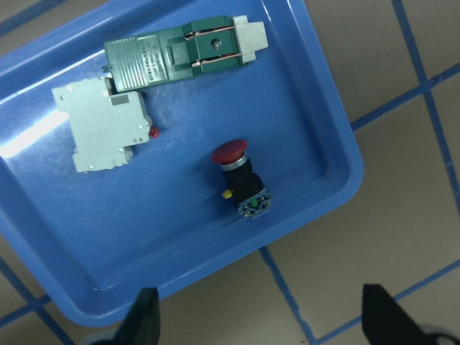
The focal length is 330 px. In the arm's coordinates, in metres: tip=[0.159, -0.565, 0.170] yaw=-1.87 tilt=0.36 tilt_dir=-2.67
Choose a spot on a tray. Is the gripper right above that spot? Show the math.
Tray: at (99, 236)
Where the gripper would land: (199, 171)
Error right in the picture ~ -0.100 m
Error up in the picture ~ -0.057 m
Picture right, in the arm's axes = (cos(yaw), sin(yaw)) = (cos(-1.87), sin(-1.87)) = (-0.295, -0.956)
Picture up, in the arm's axes = (-sin(yaw), cos(yaw)) = (0.956, -0.295)
Move = error right * picture right + error up * picture up = -0.100 * (-0.295, -0.956) + (-0.057) * (0.956, -0.295) = (-0.025, 0.112) m
Goal = tip + move = (0.159, -0.565) + (-0.025, 0.112) = (0.134, -0.453) m
Distance to move = sqrt((-0.025)**2 + 0.112**2) = 0.115 m
Lined up (within 0.02 m)? 0.115 >= 0.02, so no
